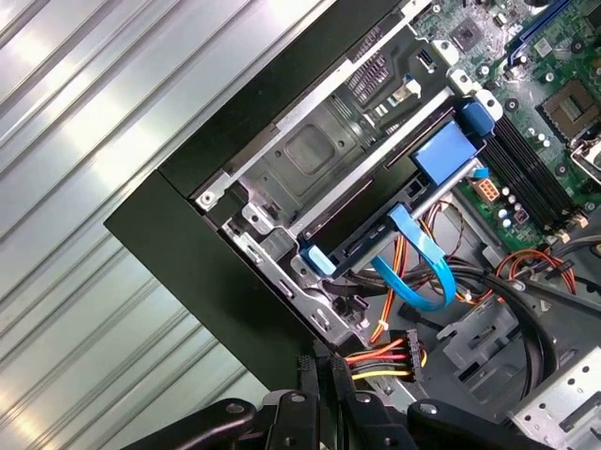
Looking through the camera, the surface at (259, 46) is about 12.8in away.
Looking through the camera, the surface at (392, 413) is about 4.0in away.
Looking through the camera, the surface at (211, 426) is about 3.5in away.
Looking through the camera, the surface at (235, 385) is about 14.1in away.
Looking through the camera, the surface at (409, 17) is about 6.6in away.
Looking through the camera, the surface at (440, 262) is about 7.1in away.
